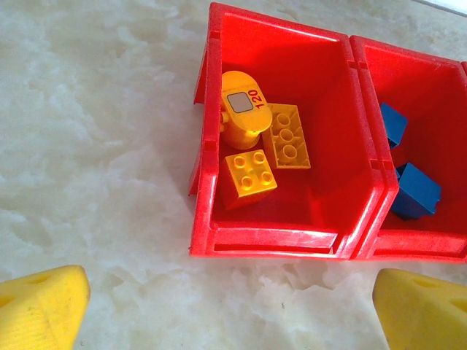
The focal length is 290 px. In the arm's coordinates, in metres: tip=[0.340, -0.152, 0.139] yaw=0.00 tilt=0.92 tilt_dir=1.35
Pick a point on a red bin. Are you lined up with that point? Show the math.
Red bin: pixel (277, 240)
Going straight down, the gripper lands at: (179, 297)
Error right in the picture ≈ 0.059 m
Error up in the picture ≈ 0.035 m
Picture right, in the arm's axes = (cos(yaw), sin(yaw)) = (cos(0.00), sin(0.00)) = (1.000, 0.000)
Picture up, in the arm's axes = (-sin(yaw), cos(yaw)) = (0.000, 1.000)
Move = error right · picture right + error up · picture up = 0.059 · (1.000, 0.000) + 0.035 · (0.000, 1.000) = (0.059, 0.035) m
New position = tip + move = (0.340, -0.152) + (0.059, 0.035) = (0.399, -0.117) m
Distance to move = √(0.059² + 0.035²) = 0.069 m
Lined up (within 0.02 m)? 0.069 ≥ 0.02, so no
